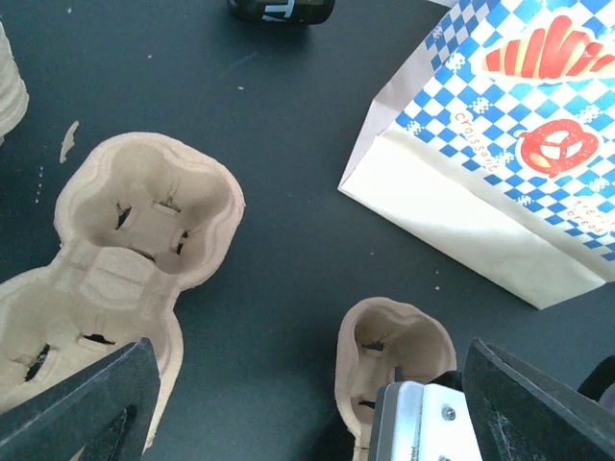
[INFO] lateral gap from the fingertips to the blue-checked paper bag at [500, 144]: right: 14.3 cm
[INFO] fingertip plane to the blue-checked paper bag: 21.8 cm
